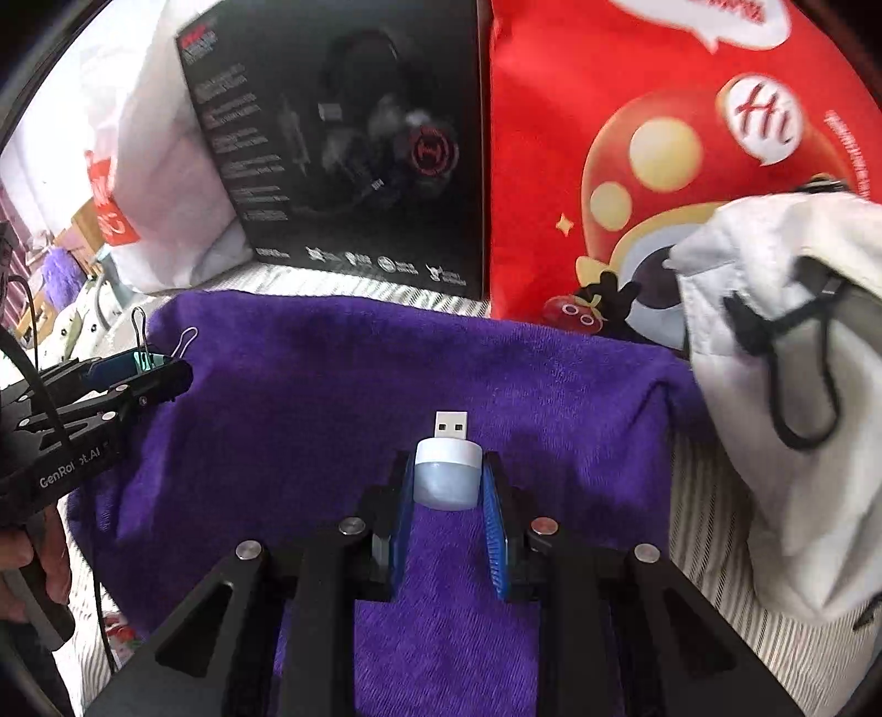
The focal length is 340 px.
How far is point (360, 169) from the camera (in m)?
0.156
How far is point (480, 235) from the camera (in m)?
0.171
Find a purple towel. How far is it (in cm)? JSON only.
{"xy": [304, 399], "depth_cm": 17.5}
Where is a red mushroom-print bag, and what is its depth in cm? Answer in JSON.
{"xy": [635, 115], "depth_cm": 7.7}
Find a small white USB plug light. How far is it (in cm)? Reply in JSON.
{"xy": [448, 461], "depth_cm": 10.7}
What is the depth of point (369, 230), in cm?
19.3
